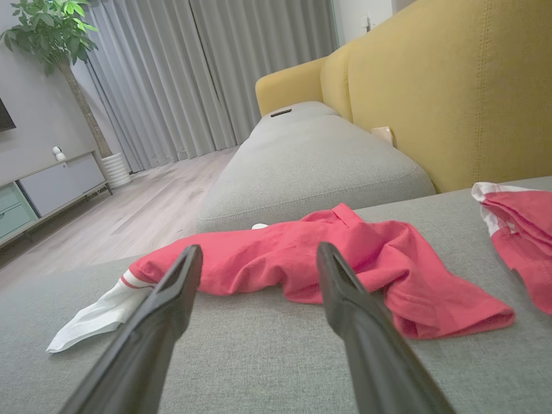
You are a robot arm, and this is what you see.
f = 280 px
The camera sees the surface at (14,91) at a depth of 249.2 centimeters.
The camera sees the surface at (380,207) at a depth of 42.5 centimeters.
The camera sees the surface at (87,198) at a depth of 312.8 centimeters.
